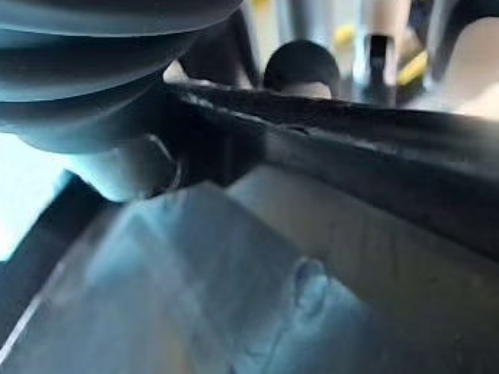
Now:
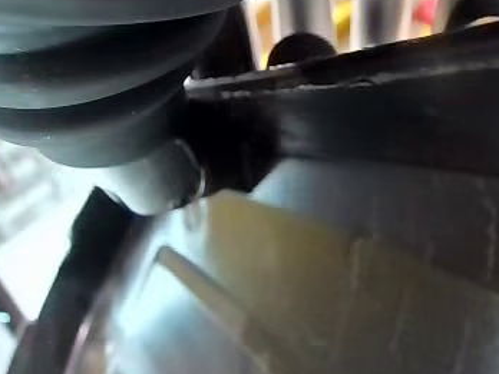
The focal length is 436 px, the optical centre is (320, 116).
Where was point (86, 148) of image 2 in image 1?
on the gripper
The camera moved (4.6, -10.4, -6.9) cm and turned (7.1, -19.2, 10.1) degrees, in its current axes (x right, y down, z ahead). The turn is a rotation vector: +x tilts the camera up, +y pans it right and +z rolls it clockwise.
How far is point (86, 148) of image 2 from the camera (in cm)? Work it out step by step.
Match in image 1: it moves with the camera, so can't triangulate
Depth ≈ 7.0 cm
